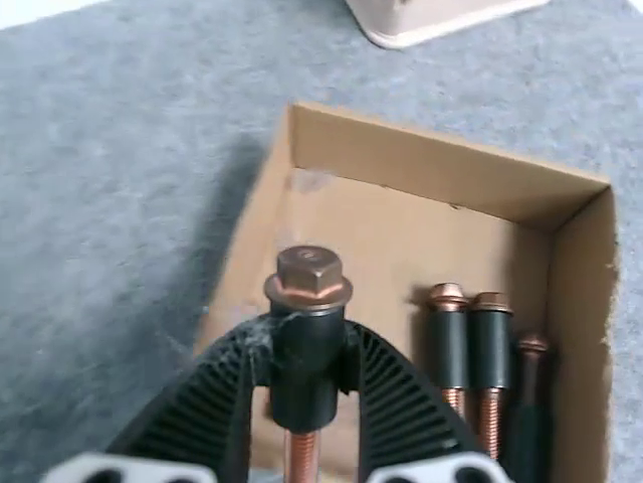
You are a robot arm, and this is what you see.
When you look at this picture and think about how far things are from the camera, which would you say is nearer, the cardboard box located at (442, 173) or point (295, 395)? It's point (295, 395).
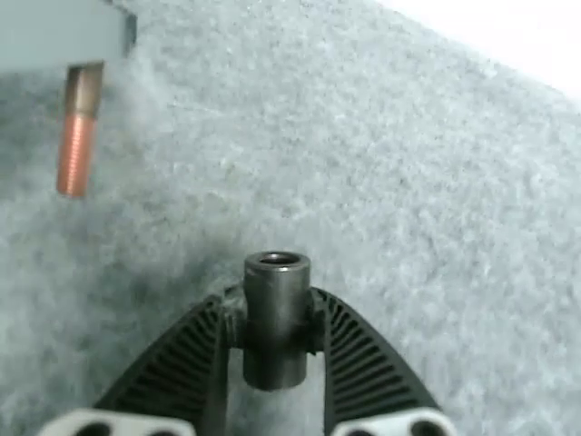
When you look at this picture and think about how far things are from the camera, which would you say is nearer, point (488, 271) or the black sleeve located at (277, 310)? It's the black sleeve located at (277, 310).
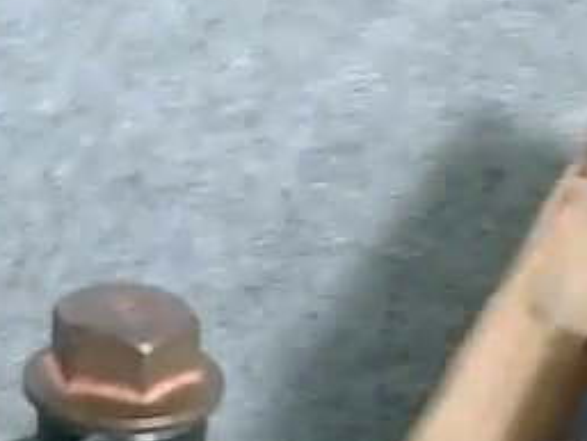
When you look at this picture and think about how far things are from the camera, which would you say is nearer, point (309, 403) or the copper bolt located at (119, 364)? It's the copper bolt located at (119, 364).
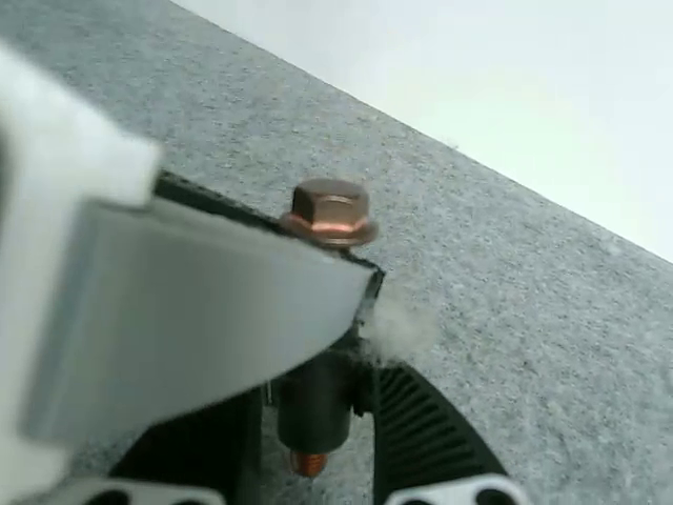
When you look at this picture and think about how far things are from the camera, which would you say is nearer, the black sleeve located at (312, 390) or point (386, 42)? It's the black sleeve located at (312, 390).
